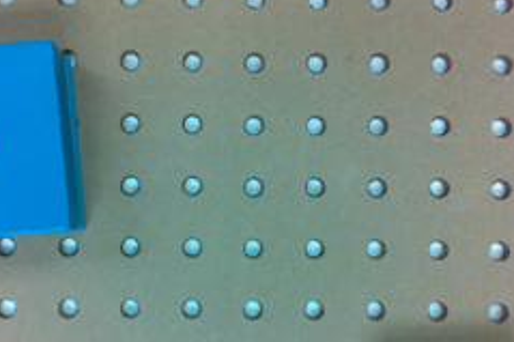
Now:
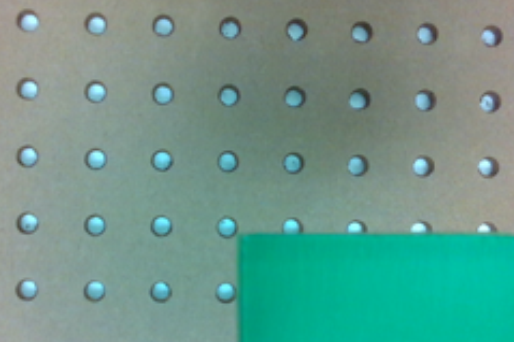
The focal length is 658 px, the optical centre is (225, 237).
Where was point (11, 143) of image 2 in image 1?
[177, 296]
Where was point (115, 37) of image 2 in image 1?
[271, 199]
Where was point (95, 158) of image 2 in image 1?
[251, 307]
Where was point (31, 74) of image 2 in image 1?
[195, 233]
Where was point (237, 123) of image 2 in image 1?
[384, 275]
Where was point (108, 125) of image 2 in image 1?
[265, 279]
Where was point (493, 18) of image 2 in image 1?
out of view
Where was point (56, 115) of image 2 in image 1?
[218, 270]
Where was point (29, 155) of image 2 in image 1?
[191, 307]
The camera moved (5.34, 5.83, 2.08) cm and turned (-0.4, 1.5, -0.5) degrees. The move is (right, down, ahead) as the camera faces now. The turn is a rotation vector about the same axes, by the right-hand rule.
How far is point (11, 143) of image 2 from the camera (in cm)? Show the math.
Same point in image 1: (177, 296)
Lens distortion: small
With the camera's turn undone = (177, 296) rotated by (0.4, -1.5, 0.5) degrees = (159, 291)
Disparity in x = 159 - 11 = 148 px
Pixels from centre = 159 - 225 = -66 px
Depth = (focal length * move right - pixels from centre * move ahead) / disparity = (658 * 5.34 - (-66) * 2.08) / 148 = (3513.72 - (-137.28)) / 148 = 3651 / 148 = 24.7 cm
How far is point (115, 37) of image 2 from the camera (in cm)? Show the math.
Same point in image 1: (271, 199)
Lens distortion: small
With the camera's turn undone = (271, 199) rotated by (0.4, -1.5, 0.5) degrees = (254, 195)
Disparity in y = 195 - 37 = 158 px
Pixels from centre = 195 - 237 = -42 px
Depth = (focal length * move down - pixels from centre * move ahead) / disparity = (658 * 5.83 - (-42) * 2.08) / 158 = (3836.14 - (-87.36)) / 158 = 3923.5 / 158 = 24.8 cm
